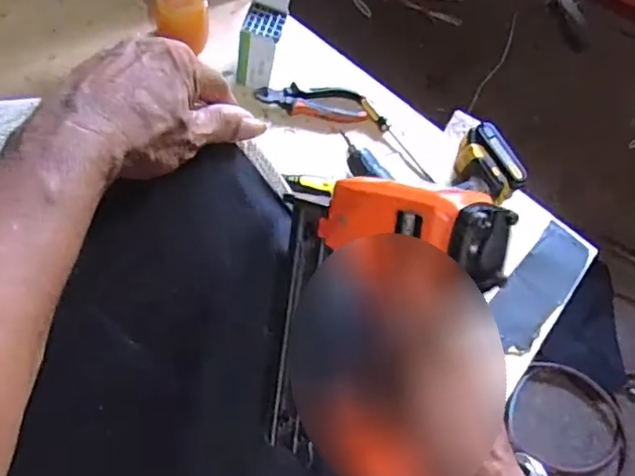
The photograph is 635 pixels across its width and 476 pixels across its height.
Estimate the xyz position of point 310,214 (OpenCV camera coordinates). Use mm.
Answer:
(-5, -16, 404)

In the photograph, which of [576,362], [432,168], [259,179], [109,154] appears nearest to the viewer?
[109,154]

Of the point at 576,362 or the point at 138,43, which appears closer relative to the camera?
the point at 138,43

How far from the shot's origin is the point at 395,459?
13.70 inches

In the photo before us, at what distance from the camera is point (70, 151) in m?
0.283

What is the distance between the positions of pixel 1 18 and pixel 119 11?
167 mm

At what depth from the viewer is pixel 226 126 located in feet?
1.254

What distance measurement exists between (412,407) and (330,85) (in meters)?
0.632

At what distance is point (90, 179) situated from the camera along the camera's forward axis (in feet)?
0.947

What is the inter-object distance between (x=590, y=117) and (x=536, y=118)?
0.141 meters

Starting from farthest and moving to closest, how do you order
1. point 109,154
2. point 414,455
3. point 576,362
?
1. point 576,362
2. point 414,455
3. point 109,154

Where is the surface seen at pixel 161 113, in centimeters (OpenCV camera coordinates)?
(-8.7, -7.0, 32.7)

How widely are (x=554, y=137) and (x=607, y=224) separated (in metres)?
0.258

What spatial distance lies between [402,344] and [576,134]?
1.378 m

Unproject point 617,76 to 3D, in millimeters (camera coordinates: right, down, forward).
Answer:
(794, -428, 1559)

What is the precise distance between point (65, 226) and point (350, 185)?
0.539 ft

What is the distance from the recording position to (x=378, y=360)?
348 mm

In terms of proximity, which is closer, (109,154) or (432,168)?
(109,154)

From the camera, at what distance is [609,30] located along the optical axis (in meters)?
1.581

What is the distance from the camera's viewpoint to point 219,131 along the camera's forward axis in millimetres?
376

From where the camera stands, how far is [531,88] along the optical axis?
5.071ft

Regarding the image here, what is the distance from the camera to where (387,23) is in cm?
157.8

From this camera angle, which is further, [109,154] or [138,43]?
[138,43]
